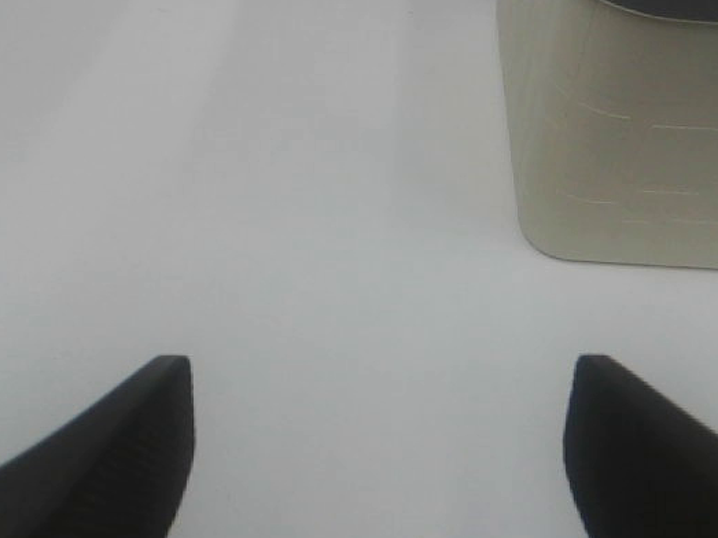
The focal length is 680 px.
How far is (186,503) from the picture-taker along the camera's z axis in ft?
1.17

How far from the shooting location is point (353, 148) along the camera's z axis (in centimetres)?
51.3

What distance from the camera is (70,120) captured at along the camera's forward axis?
52.8 cm

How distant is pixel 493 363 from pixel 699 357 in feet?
0.40

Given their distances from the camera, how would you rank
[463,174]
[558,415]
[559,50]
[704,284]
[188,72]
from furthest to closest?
1. [188,72]
2. [463,174]
3. [704,284]
4. [558,415]
5. [559,50]

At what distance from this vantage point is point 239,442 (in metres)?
0.38

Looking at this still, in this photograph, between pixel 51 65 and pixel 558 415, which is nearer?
pixel 558 415

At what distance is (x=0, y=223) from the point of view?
18.36 inches

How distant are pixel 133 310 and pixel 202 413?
0.276 feet

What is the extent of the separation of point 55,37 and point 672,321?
21.11 inches

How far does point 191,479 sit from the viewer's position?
0.36 m

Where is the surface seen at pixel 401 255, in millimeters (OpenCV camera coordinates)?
(28, -9, 452)

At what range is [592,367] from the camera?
113 mm

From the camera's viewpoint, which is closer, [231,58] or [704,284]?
[704,284]

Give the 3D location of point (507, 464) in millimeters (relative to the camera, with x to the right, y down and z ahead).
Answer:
(78, 102, 368)

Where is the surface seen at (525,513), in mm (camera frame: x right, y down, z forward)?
(83, 122, 353)

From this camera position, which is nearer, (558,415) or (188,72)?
(558,415)

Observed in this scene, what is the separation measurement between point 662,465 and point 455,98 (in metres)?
0.49

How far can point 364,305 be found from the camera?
0.43m

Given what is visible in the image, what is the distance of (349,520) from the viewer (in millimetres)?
352

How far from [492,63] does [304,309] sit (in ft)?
0.96

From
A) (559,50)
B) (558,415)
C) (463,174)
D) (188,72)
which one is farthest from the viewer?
(188,72)

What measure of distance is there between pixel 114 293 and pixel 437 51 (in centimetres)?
33.7
